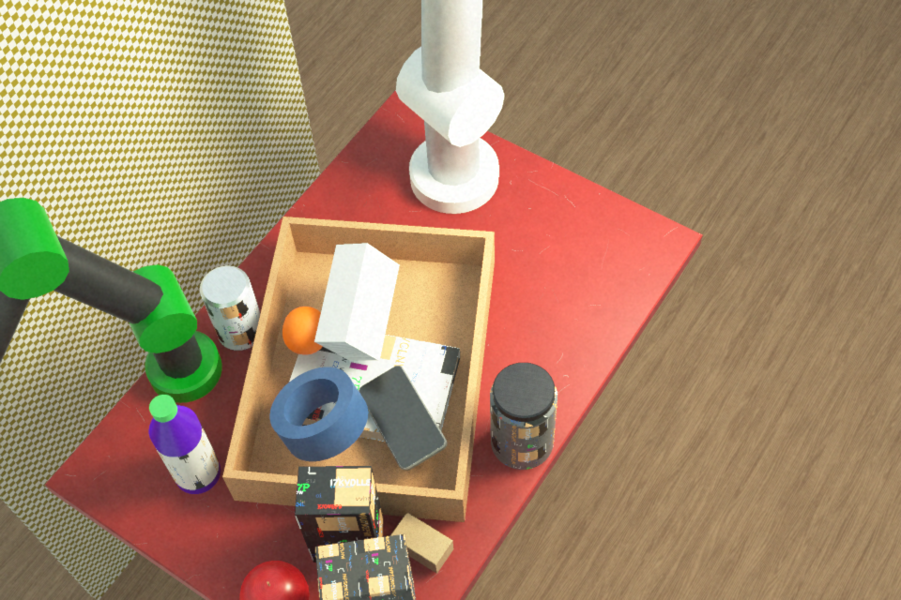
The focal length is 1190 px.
Which is further into the scene, the bottle @ column 183, row 445 or point column 141, row 55?
Answer:
point column 141, row 55
Need the closer of point column 551, row 560 and the can @ column 231, row 307 to the camera.
Answer:
can @ column 231, row 307
Estimate, in the real 3D scene, the distance from the can @ column 231, row 307 to point column 596, row 176. Use feet. Leave out the unit.
Answer:
5
How far does the camera sit from the jar @ column 523, row 415 (feet)? Leave out the unit.
Answer:
5
Of point column 186, row 593 and point column 275, row 448, which has the smaller depth?
Answer:
point column 275, row 448
Next, the distance between point column 551, row 560 and point column 141, row 55. Use feet. Leave out the unit.
Answer:
4
Give me the depth of point column 596, row 176. Use feet. Leave out the unit.
Answer:
9
how far apart the jar @ column 523, row 415 and point column 88, row 557
Use feet. Leave out the unit.
Answer:
4
